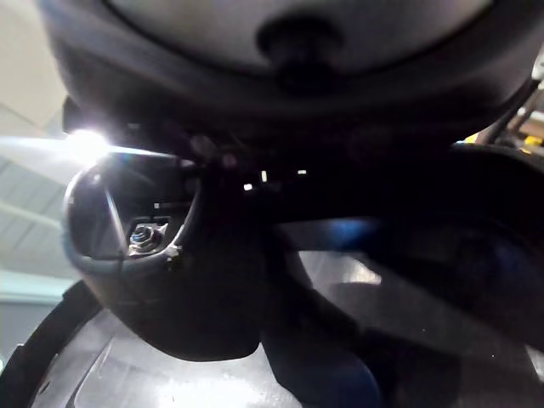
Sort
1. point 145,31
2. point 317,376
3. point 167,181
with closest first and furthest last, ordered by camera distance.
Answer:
1. point 145,31
2. point 167,181
3. point 317,376

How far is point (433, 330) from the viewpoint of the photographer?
3.54 inches

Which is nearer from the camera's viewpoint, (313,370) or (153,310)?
(153,310)

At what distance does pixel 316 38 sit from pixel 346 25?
10mm

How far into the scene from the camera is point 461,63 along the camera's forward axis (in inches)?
1.78

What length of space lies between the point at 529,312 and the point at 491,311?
14mm

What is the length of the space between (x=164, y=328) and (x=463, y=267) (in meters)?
0.10

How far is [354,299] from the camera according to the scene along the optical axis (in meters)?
0.10

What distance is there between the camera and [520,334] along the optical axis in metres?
0.08

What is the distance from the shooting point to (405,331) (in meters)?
0.09

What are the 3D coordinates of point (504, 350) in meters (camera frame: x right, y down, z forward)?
(0.074, 0.047, 0.083)

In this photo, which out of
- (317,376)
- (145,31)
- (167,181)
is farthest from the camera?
(317,376)

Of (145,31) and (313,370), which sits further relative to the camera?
(313,370)

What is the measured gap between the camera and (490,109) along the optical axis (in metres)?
0.06

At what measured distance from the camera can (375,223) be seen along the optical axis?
0.316ft

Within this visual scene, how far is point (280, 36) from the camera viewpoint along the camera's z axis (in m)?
0.08

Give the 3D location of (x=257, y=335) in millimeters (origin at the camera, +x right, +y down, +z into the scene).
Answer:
(-5, 36, 72)

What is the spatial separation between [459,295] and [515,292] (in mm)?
17

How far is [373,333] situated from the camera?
0.09 m

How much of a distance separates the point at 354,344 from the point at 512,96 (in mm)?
83

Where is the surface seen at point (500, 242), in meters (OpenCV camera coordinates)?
(0.082, 0.013, 0.094)

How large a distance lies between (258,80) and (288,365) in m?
0.09

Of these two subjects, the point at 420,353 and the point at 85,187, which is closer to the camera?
the point at 85,187
